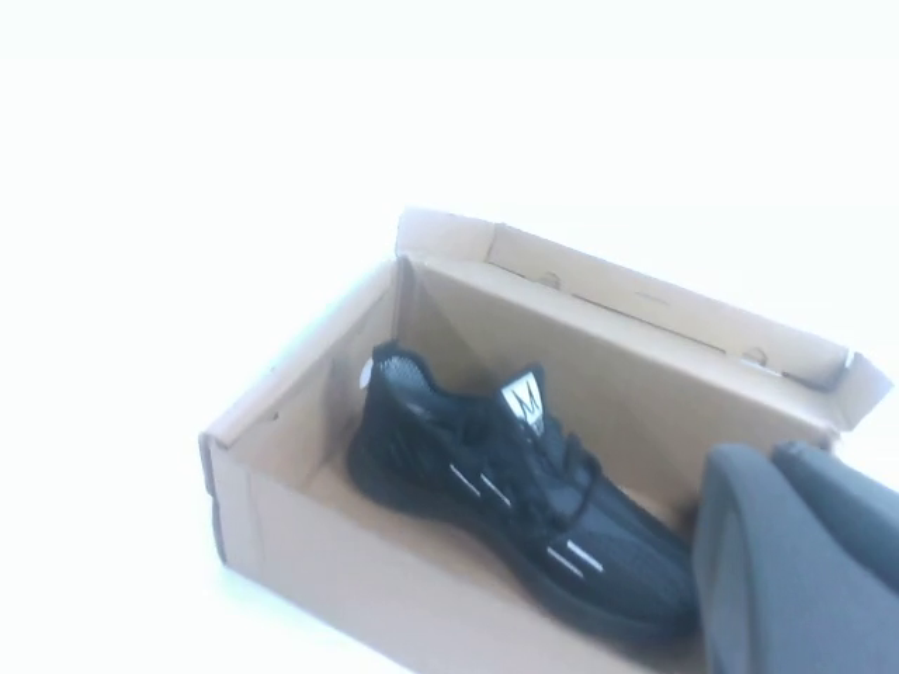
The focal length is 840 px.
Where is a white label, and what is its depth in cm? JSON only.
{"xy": [523, 393], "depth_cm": 51.1}
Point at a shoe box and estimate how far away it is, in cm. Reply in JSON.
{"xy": [663, 372], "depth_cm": 53.9}
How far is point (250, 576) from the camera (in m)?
0.540
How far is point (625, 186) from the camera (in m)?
0.784
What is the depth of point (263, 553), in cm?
51.6
